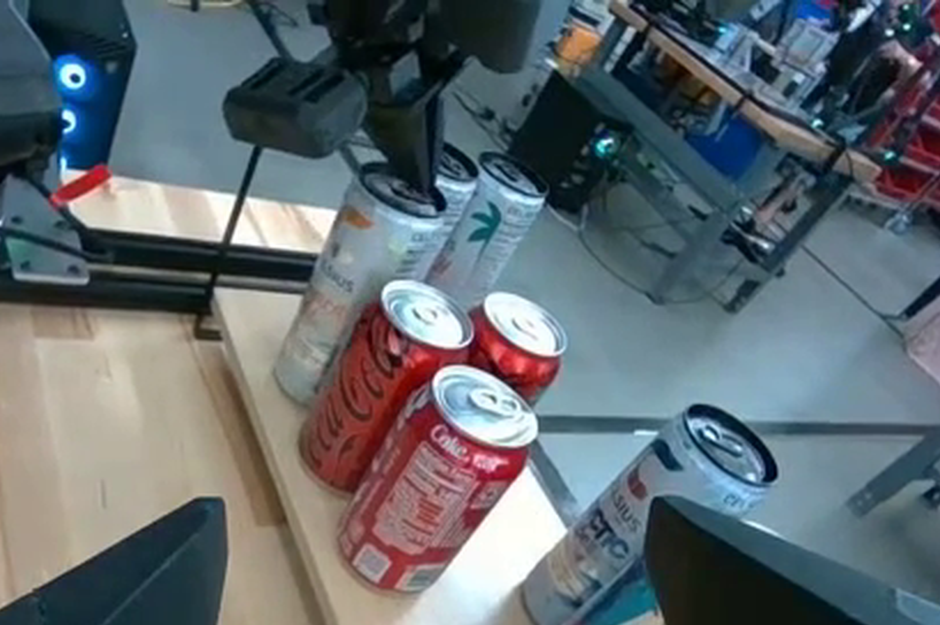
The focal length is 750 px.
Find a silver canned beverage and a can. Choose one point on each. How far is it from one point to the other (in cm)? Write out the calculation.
Silver canned beverage: pixel (384, 226), depth: about 41.2 cm
Can: pixel (458, 446), depth: about 34.6 cm
Offset in the image plane: about 12.2 cm
Depth offset = 41.2 - 34.6 = 6.6 cm
Distance = sqrt(offset in the image plane^2 + depth offset^2) = sqrt(12.2^2 + 6.6^2) = 13.9 cm
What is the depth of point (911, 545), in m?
2.549
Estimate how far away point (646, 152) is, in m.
3.417
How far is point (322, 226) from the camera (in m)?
0.773
